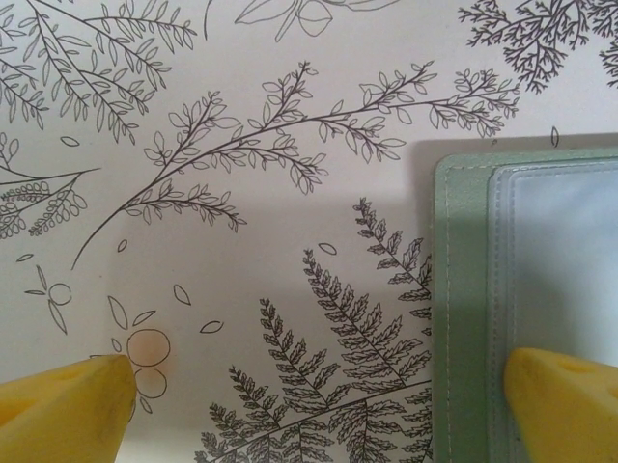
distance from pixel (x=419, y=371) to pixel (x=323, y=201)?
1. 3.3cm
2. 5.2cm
2
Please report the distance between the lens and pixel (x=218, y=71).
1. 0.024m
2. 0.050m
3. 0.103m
3
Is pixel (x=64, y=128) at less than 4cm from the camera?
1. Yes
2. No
2
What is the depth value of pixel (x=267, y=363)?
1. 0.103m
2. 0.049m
1
